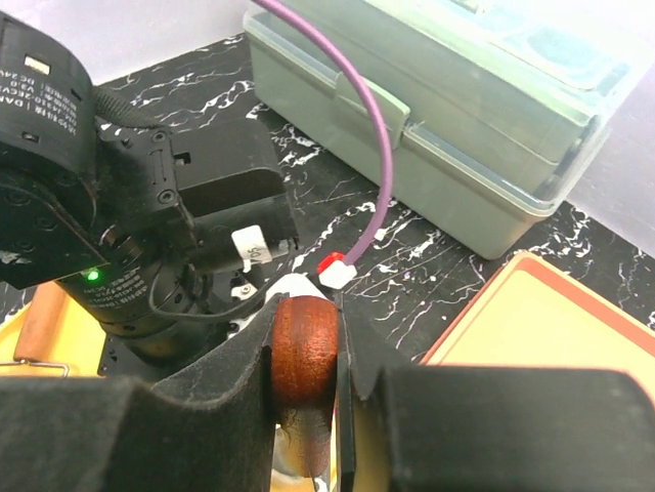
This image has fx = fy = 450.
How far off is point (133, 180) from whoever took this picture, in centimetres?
18.9cm
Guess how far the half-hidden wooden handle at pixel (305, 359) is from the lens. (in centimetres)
9.6cm
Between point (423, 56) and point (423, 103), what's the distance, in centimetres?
4.4cm
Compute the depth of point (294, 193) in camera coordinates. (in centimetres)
53.9cm
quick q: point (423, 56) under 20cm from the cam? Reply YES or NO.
NO
